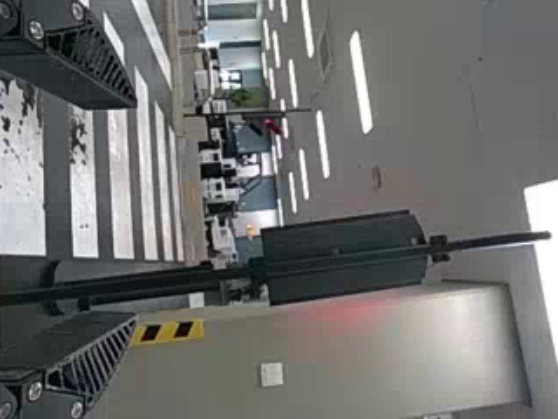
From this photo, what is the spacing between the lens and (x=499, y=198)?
94.72 inches

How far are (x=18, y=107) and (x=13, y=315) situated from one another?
41.14 inches

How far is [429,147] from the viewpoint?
10.577 ft

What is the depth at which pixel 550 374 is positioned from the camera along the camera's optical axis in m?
2.12

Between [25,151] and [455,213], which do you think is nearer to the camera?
[25,151]

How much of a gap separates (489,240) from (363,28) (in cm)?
376.6

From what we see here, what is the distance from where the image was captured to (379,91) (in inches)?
167.36

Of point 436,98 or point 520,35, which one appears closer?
point 520,35

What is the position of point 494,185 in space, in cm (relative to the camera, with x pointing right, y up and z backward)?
(138.4, 15.1, -244.6)

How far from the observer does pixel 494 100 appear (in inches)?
93.20

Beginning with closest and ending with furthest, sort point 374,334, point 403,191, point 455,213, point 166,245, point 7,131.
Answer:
point 7,131 → point 374,334 → point 455,213 → point 403,191 → point 166,245

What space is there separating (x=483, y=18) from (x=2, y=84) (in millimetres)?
2759

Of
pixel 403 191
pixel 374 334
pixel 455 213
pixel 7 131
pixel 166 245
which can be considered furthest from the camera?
pixel 166 245

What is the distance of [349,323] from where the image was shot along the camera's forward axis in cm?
226.6

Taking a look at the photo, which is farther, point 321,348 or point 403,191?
point 403,191

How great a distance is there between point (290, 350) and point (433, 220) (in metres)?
1.81

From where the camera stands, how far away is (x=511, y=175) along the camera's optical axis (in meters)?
2.28

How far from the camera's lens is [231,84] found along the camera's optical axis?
1014.9 cm

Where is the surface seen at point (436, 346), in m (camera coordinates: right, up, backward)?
(0.946, -0.824, -2.282)

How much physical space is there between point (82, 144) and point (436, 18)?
2.84 m

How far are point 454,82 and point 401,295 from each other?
1.60m

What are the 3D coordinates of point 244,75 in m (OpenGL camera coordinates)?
(-0.929, 3.623, -10.239)

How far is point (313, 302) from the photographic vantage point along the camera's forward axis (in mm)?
2360
